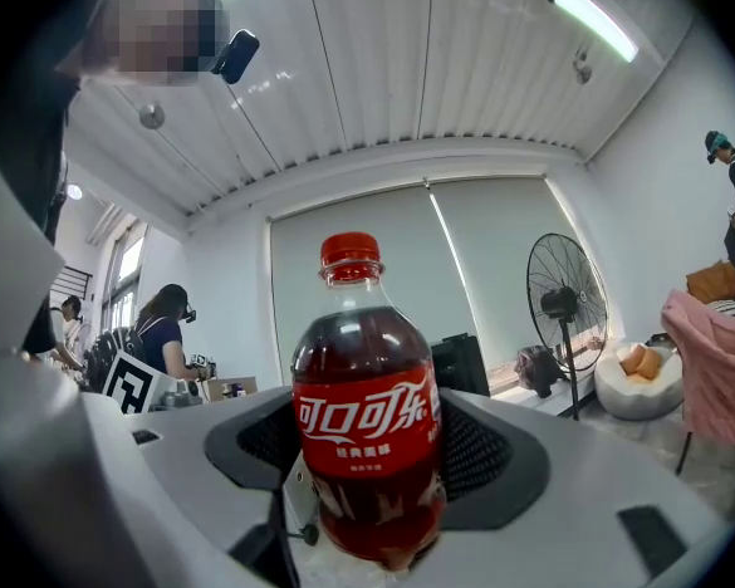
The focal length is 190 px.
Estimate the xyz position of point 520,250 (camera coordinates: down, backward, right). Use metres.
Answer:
(-0.445, -1.564, 1.539)

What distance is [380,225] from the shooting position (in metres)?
1.78

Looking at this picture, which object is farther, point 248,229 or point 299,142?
point 248,229

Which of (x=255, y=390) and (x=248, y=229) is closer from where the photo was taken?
(x=255, y=390)

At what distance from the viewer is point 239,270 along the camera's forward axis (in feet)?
5.36

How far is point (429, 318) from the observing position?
1.53 meters

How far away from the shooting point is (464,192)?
1.78 metres

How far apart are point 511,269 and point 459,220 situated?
0.71m

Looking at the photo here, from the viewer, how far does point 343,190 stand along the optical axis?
178.9cm

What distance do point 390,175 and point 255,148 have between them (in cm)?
134.0

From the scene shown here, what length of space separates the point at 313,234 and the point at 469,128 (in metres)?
2.04

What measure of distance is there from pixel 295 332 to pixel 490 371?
5.766 feet

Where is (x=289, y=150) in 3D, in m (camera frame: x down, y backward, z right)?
(-1.398, -1.531, -0.770)

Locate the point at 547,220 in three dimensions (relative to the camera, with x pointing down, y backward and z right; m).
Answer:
(-0.864, -1.593, 2.062)

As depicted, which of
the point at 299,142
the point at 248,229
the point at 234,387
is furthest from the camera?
the point at 248,229

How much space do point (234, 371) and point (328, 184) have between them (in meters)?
1.99

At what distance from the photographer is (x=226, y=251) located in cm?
171.1

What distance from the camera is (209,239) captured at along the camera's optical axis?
1791 millimetres

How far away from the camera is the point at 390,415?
0.229 feet

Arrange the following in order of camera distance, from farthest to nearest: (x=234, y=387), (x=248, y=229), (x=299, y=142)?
(x=248, y=229) → (x=299, y=142) → (x=234, y=387)

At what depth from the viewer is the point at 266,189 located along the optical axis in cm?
172.4

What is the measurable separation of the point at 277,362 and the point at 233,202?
5.793ft

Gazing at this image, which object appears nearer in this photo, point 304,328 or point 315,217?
point 304,328
